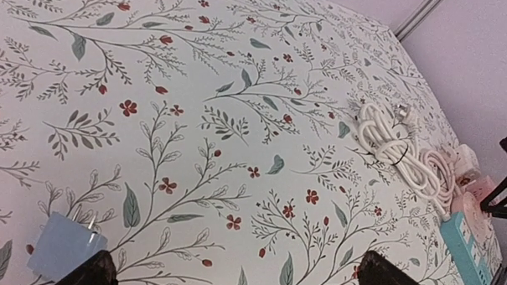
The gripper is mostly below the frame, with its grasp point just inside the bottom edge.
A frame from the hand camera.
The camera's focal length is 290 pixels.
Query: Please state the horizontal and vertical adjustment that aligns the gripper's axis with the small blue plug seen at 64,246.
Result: The in-plane displacement from the gripper axis to the small blue plug seen at 64,246 amounts to 10.6 cm left and 4.0 cm down.
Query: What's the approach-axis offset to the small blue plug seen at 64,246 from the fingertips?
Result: In the gripper's forward direction, the gap from the tips to the small blue plug seen at 64,246 measures 3.7 cm.
